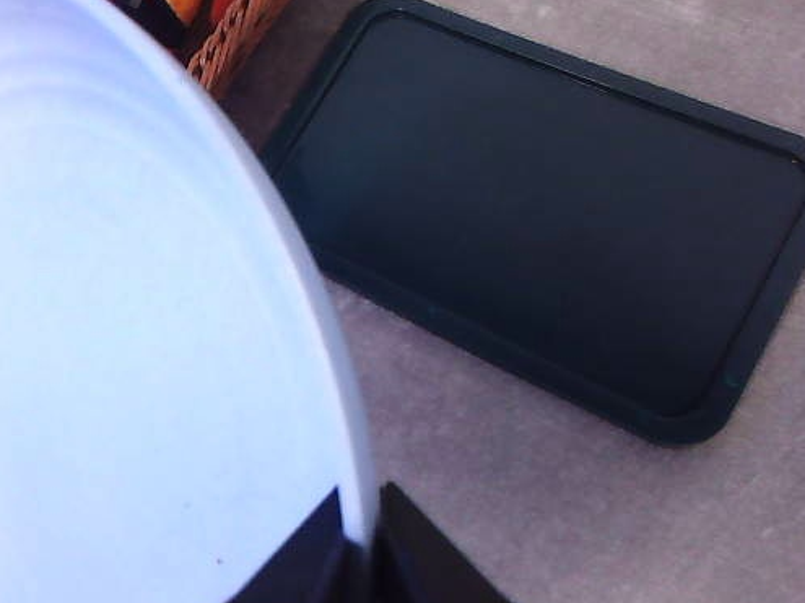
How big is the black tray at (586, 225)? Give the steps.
Actual size ≈ 26.9 cm
Edges: (309, 82), (780, 315)
Size in pixels = √((780 − 309)² + (315 − 82)²) = 525 px
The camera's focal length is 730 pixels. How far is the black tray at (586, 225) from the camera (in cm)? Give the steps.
Distance from the camera = focal length × actual size ÷ size in pixels = 730 × 26.9 ÷ 525 = 37.4 cm
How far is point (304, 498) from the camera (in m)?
0.14
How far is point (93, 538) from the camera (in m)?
0.17
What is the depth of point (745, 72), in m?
0.37
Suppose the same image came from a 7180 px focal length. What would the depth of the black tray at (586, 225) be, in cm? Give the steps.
Distance from the camera = focal length × actual size ÷ size in pixels = 7180 × 26.9 ÷ 525 = 367.9 cm
